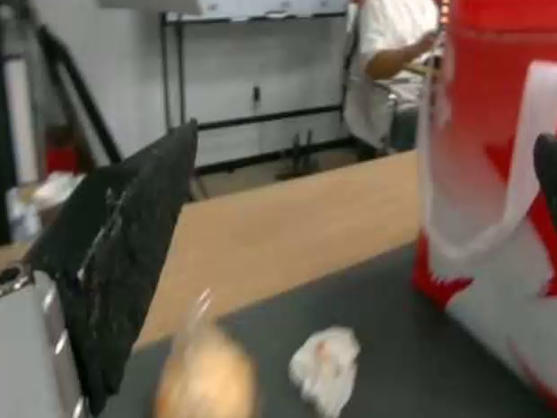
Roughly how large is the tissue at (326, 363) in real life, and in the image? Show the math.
Real size ≈ 6.2 cm
Opposite edges: (304, 341), (353, 390)
Size in the image = sqrt((353 - 304)^2 + (390 - 341)^2) = 69 px
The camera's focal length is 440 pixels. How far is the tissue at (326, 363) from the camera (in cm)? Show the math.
Depth = focal length * real size / size in the image = 440 * 6.2 / 69 = 39.5 cm
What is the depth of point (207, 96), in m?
2.982
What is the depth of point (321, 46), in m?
3.409
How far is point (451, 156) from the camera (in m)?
0.369
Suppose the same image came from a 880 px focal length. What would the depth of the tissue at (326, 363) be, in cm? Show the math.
Depth = focal length * real size / size in the image = 880 * 6.2 / 69 = 79.1 cm
